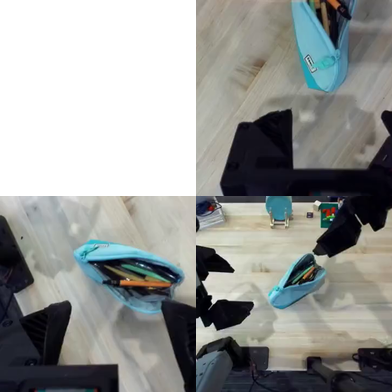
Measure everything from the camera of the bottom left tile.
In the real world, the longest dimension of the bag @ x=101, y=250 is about 0.207 m.
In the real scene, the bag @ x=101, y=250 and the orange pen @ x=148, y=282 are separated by 0.110 m, point to point.
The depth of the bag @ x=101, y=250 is 0.385 m.
